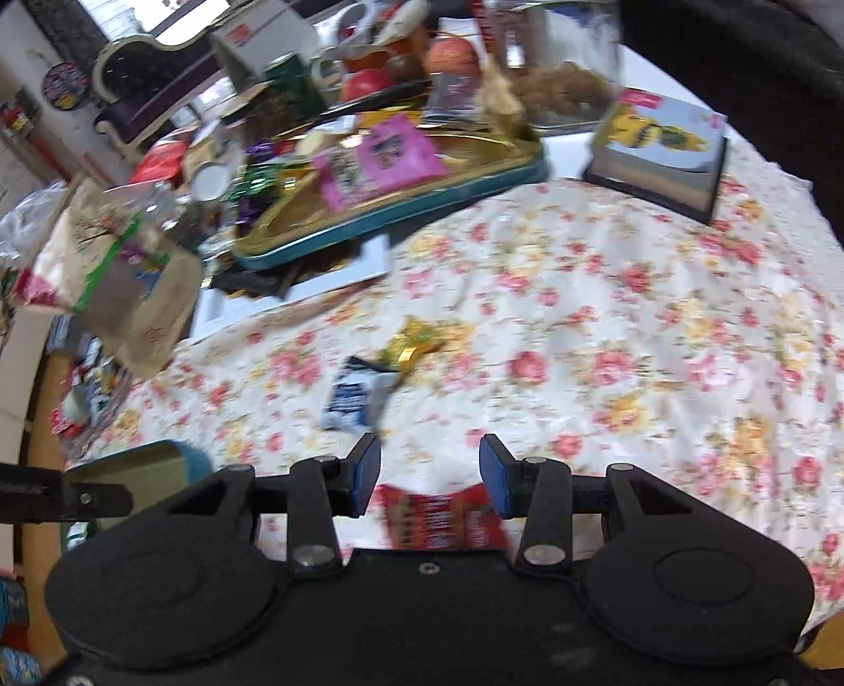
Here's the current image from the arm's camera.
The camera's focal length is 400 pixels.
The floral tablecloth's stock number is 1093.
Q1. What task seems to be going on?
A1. picking up small wrapped items

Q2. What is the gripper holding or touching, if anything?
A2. possibly a red packet between its fingers

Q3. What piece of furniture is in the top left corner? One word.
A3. sofa

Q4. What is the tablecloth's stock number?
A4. 1093

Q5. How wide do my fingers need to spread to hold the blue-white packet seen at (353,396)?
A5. 38 mm

